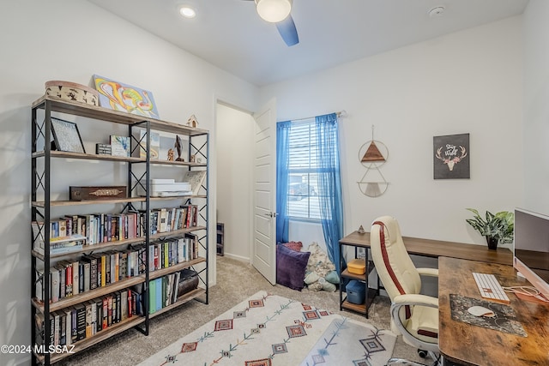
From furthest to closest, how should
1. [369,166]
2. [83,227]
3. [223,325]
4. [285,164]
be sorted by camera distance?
[285,164] → [369,166] → [223,325] → [83,227]

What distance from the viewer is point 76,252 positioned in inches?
71.6

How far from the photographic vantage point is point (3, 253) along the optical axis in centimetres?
174

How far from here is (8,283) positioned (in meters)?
1.76

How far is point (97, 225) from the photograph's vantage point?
6.58 feet

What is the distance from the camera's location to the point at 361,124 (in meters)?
3.13

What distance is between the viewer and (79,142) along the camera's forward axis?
196 cm

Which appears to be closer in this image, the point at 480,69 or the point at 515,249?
the point at 515,249

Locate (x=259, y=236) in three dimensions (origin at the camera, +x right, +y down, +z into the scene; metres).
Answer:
(-0.21, 0.76, 3.65)

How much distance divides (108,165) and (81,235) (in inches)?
25.7

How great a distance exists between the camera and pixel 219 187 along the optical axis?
4.50 m

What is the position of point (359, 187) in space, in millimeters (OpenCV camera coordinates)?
(1041, 52, 3135)

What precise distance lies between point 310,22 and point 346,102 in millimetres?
1117

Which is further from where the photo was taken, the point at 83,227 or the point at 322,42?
the point at 322,42

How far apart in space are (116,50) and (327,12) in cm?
192

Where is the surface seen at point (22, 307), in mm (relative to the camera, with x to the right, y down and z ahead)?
(-1785, 882, 1823)

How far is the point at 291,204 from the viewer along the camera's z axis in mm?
3689

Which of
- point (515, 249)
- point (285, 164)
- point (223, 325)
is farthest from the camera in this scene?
point (285, 164)

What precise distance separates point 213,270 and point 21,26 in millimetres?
2815

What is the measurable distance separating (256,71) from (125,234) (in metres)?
2.53

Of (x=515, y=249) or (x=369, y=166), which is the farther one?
(x=369, y=166)

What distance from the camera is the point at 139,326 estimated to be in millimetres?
2287

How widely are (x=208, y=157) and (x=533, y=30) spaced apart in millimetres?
3037
